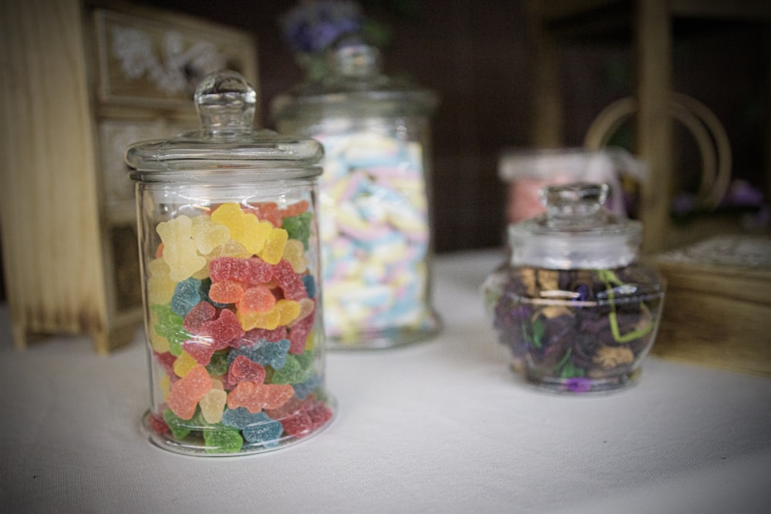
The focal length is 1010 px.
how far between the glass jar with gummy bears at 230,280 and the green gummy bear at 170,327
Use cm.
4.4 centimetres
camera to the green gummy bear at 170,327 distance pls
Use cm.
53.0 centimetres
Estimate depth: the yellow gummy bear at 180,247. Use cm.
52.5 centimetres
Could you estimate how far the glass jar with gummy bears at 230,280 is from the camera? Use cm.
51.6 centimetres
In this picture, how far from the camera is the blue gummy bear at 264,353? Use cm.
52.4 centimetres
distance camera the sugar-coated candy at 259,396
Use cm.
52.4 centimetres
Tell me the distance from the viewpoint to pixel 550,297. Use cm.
58.1 centimetres
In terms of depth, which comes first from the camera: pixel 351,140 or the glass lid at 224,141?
the glass lid at 224,141
